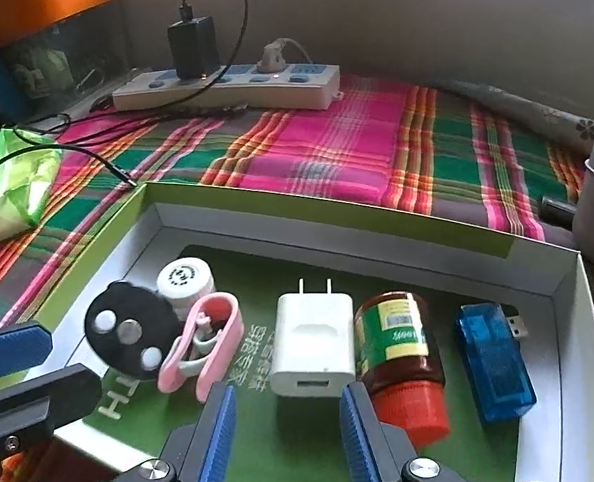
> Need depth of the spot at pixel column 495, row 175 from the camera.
27.3 cm.
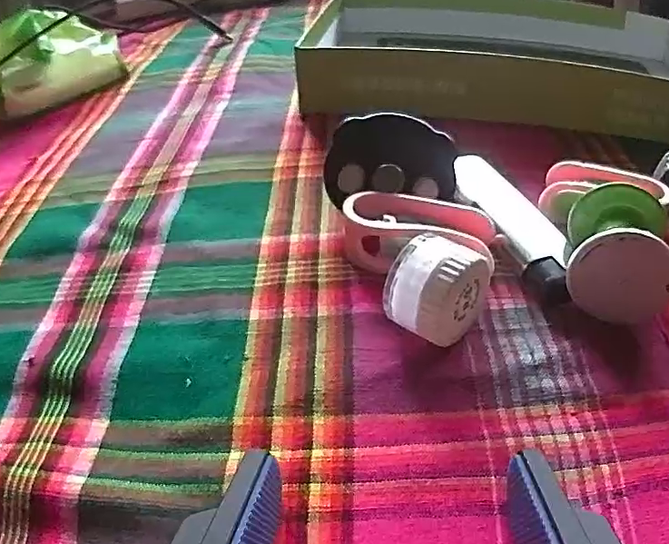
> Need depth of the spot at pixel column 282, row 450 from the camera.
13.1 cm.
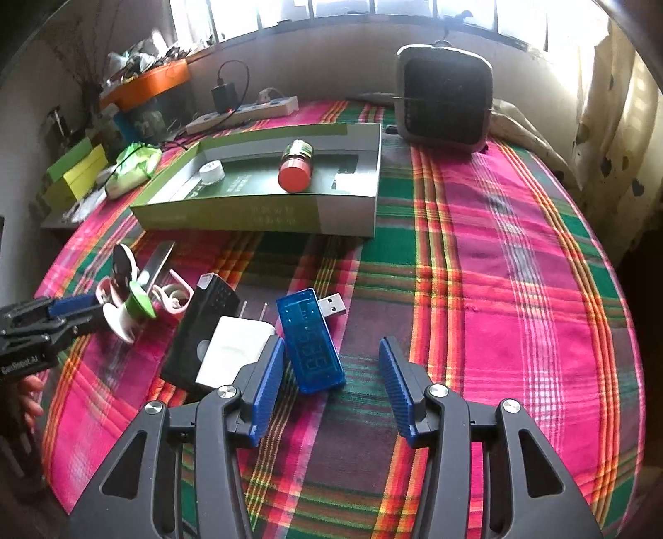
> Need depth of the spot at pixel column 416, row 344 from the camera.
12.6 cm.
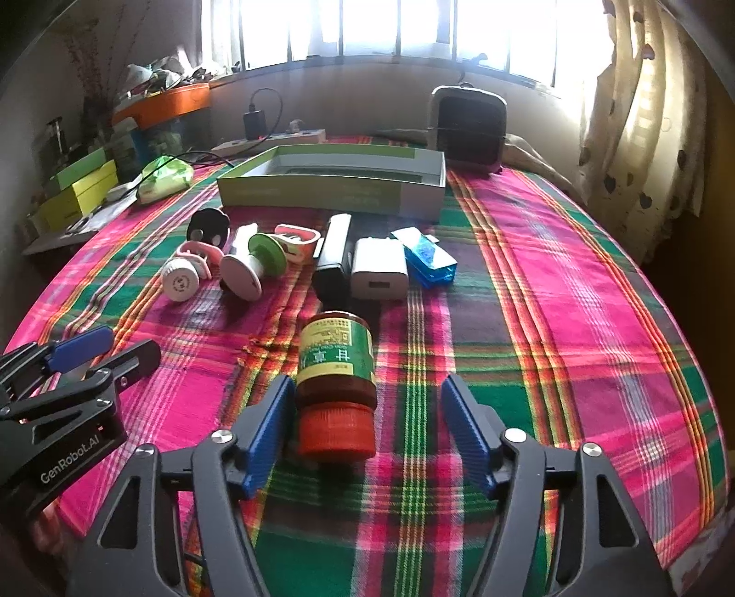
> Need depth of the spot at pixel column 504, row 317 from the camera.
15.8 cm.
